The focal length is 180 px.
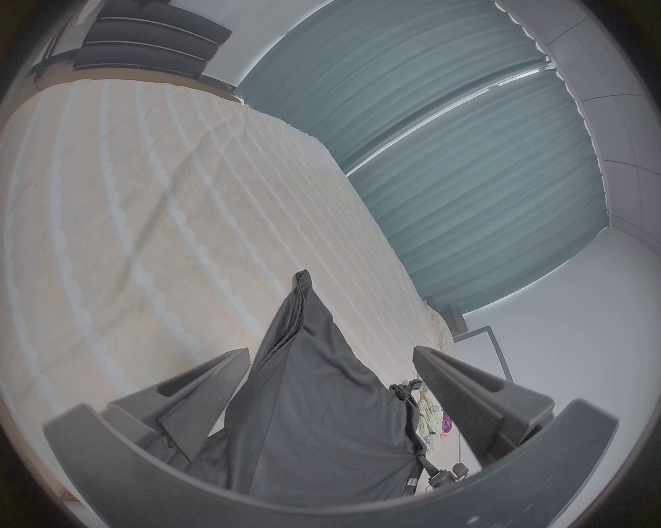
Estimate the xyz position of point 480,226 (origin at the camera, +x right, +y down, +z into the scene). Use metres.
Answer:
(1.262, -0.310, 1.204)

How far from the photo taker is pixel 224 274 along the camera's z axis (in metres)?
0.21

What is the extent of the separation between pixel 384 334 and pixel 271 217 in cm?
44.6

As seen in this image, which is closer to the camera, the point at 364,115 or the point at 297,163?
the point at 297,163

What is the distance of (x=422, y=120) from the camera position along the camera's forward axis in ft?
3.35

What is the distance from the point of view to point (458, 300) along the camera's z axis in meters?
1.56

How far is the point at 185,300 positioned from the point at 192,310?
0.53 inches

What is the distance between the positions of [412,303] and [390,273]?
273mm

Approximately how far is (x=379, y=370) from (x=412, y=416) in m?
0.18

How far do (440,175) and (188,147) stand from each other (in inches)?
60.59

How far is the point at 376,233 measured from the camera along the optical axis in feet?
3.35

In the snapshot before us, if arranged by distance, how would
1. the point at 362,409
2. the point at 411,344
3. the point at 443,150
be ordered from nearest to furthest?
the point at 362,409, the point at 411,344, the point at 443,150

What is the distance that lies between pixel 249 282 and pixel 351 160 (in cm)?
142.8

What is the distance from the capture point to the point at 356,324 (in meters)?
0.41

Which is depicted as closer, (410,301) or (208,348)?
(208,348)

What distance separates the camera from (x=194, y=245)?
0.19m

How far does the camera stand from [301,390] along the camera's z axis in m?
0.21

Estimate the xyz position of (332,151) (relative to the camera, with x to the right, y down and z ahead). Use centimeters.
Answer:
(2.3, -94.6, 135.0)

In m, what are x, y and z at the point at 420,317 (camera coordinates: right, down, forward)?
(0.545, 0.324, 0.978)

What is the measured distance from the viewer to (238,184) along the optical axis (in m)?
0.30

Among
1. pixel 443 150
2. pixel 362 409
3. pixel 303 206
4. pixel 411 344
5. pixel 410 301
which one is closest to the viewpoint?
pixel 362 409

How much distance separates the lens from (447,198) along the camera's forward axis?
48.02 inches
